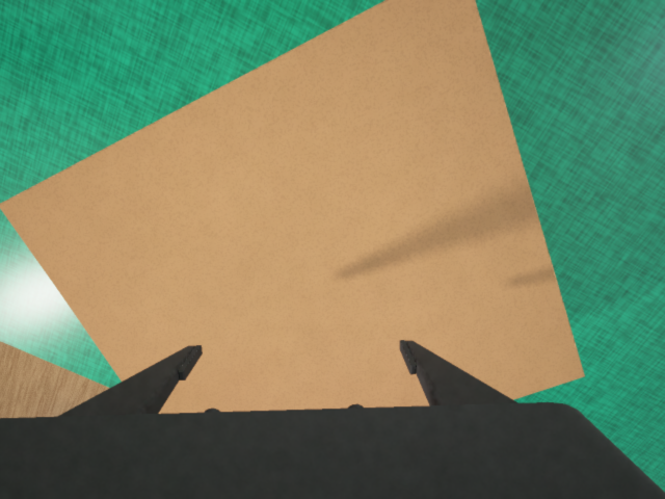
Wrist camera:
Could you estimate how far the box at <317, 228> is from the camera?
(A) 26.4 cm (B) 15.3 cm
B
At what distance from the camera does point <309, 149> appear?
(A) 6.7 cm (B) 14.4 cm (C) 9.8 cm
B
For this image, is point <433, 262> less than 30 cm away from the camera?
(A) Yes (B) No
A
Guess how far point <505, 364> is from the lens.
(A) 32.1 cm (B) 61.2 cm (C) 16.9 cm
C
